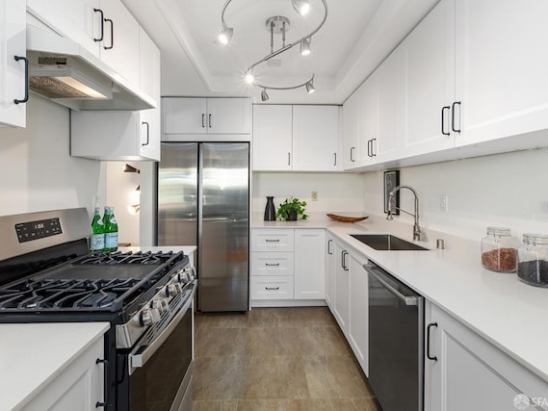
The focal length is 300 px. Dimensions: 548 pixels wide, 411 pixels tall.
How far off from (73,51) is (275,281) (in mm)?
2704

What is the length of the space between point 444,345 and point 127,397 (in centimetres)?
109

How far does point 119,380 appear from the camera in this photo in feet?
3.02

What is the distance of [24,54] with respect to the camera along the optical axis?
3.03ft

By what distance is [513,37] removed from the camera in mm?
1083

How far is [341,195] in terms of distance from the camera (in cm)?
378

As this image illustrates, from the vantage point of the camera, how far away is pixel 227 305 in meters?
3.15

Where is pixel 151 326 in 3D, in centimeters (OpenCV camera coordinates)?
(-44, 44, 108)

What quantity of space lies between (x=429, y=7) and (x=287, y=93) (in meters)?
1.62

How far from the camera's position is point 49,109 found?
5.09 feet

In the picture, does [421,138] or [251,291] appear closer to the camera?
[421,138]

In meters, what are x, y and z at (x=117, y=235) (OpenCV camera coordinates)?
(-1.00, 0.19, 1.90)

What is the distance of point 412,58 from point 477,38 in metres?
0.57

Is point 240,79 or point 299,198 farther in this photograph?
point 299,198

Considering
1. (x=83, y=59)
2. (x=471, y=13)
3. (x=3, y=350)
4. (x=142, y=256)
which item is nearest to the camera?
(x=3, y=350)

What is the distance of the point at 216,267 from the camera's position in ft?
10.3

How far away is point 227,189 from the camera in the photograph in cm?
314

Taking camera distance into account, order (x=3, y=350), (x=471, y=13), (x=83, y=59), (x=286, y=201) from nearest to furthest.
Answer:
(x=3, y=350), (x=83, y=59), (x=471, y=13), (x=286, y=201)

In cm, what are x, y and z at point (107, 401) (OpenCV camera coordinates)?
(-50, 59, 90)

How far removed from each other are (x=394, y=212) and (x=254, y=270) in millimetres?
1530

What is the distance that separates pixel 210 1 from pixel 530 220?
2120mm

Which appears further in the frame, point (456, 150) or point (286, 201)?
point (286, 201)

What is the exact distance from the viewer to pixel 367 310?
1.87m
